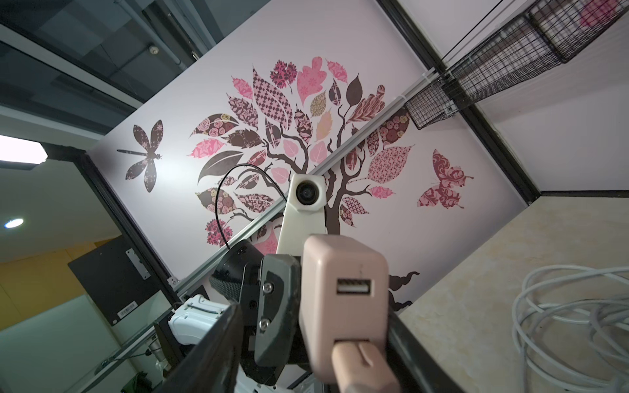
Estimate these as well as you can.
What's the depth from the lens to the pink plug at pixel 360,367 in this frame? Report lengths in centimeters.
6.3
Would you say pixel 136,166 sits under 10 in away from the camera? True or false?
False
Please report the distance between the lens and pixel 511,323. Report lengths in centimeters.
40.2
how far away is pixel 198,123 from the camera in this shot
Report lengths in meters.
0.697
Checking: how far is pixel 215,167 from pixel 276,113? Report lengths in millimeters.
252
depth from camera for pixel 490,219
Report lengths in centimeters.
68.0
